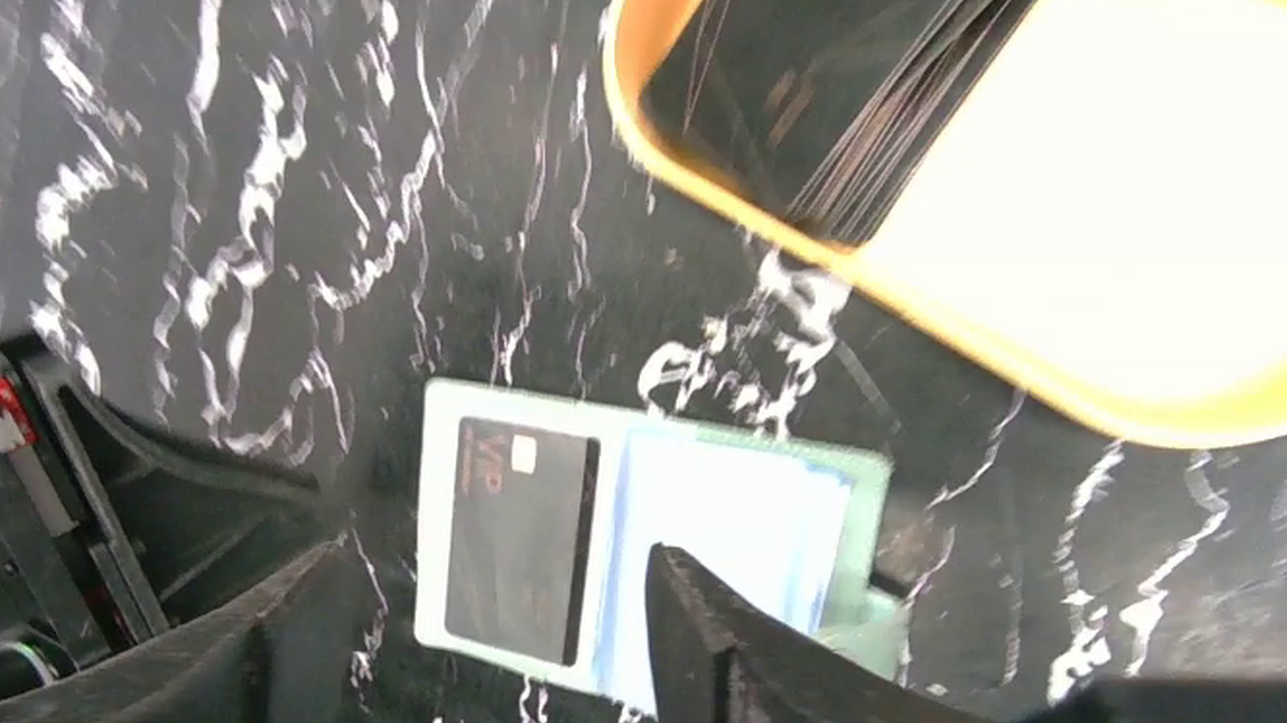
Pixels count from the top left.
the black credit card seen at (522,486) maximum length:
8cm
